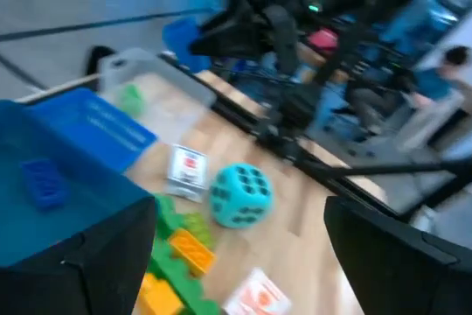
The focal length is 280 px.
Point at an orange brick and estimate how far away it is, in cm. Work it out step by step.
Location: (189, 248)
Opposite edges: (173, 234), (208, 269)
Size in pixels = sqrt((208 - 173)^2 + (269 - 234)^2) = 49 px
Real size ≈ 6.7 cm
Depth = focal length * real size / size in pixels = 280 * 6.7 / 49 = 38.3 cm
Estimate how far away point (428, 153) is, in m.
4.213
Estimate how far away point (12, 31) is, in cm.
195.7
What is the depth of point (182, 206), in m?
0.462
